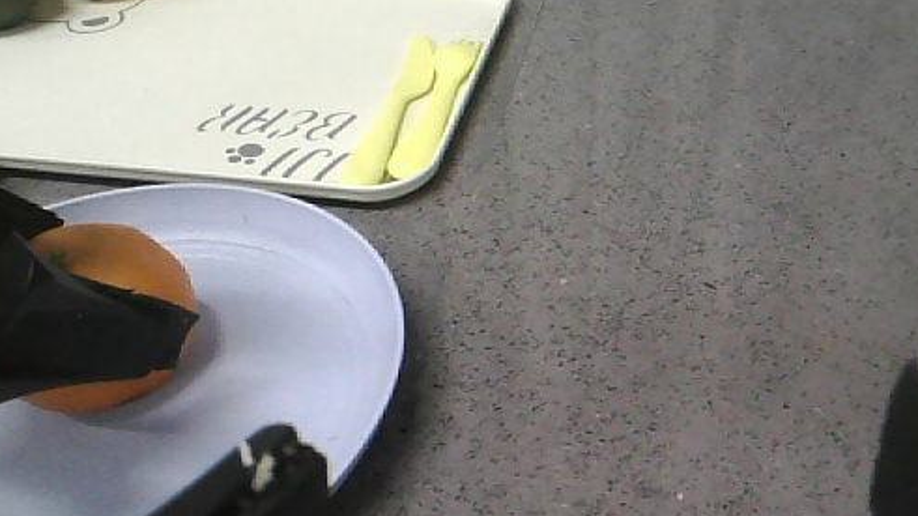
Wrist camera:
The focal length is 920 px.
**Because of the plate at column 296, row 344, which side of the frame is the risky lane, right or left?
Options: right | left**
left

**Which side of the image is free of the plate at column 296, row 344, left or right?
Options: left | right**
right

